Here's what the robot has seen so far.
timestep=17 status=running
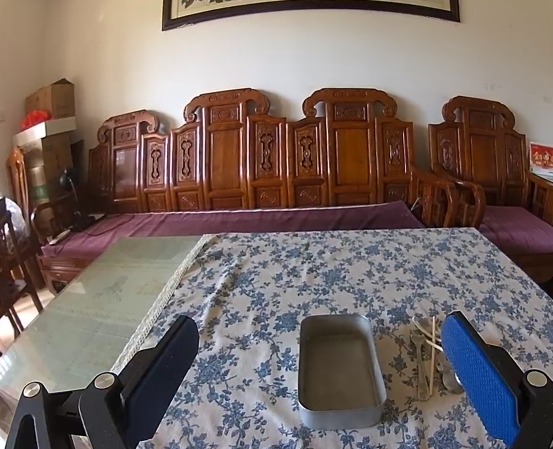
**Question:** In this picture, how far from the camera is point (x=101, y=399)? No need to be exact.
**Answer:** 63 mm

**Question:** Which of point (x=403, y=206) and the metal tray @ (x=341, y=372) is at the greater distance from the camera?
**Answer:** point (x=403, y=206)

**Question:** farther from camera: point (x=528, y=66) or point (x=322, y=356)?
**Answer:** point (x=528, y=66)

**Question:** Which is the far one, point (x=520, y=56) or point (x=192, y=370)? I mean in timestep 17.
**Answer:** point (x=520, y=56)

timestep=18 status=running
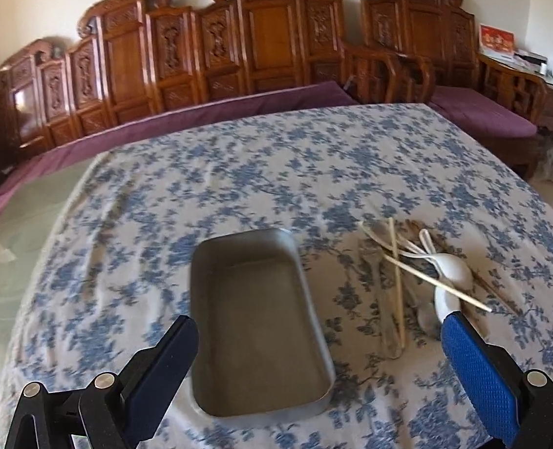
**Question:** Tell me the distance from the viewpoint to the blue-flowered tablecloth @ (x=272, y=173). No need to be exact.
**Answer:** 545 mm

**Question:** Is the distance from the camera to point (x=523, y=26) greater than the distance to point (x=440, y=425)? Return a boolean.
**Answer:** true

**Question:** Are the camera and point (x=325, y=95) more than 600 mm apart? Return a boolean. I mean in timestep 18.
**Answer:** true

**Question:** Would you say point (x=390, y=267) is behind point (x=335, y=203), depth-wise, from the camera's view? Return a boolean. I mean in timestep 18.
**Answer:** false

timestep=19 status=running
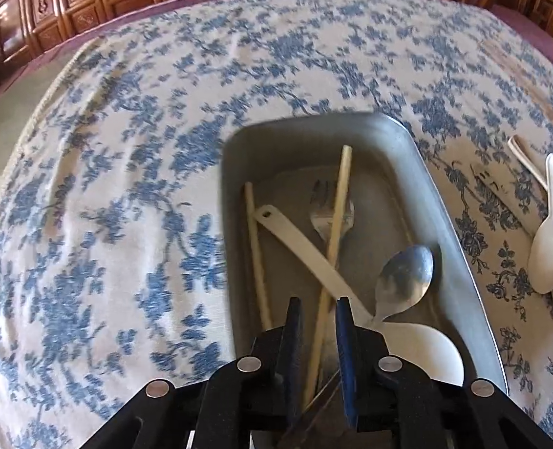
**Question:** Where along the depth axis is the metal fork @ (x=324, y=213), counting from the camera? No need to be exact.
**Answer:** 190 mm

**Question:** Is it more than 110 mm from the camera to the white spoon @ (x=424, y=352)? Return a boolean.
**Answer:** true

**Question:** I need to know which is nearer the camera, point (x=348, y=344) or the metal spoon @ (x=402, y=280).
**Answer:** point (x=348, y=344)

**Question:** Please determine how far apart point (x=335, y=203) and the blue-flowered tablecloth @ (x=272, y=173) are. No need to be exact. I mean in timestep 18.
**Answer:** 142 mm

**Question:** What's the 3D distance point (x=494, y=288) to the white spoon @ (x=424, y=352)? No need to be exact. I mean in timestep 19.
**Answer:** 84 mm

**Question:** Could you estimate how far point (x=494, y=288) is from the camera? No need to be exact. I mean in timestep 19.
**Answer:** 169 mm

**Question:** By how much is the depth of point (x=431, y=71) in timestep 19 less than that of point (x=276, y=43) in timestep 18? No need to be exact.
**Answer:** 907 mm

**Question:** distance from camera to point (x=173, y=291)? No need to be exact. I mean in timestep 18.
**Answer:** 366 mm

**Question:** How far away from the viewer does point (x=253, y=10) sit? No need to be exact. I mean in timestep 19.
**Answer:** 432 mm

